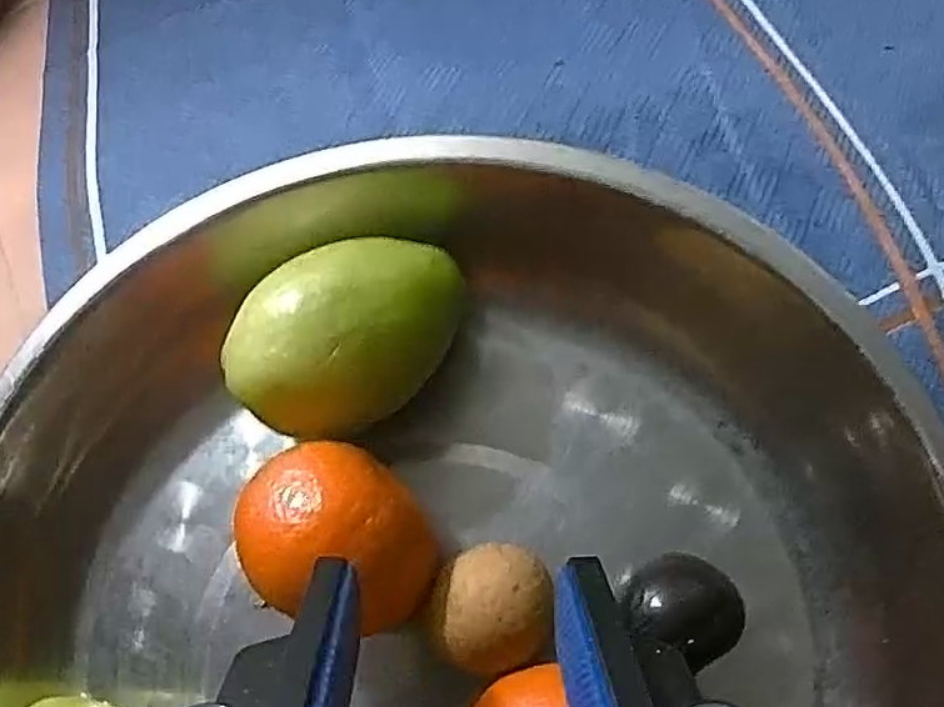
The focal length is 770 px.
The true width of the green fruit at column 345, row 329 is 0.050 metres.
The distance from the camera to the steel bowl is 0.168 metres.
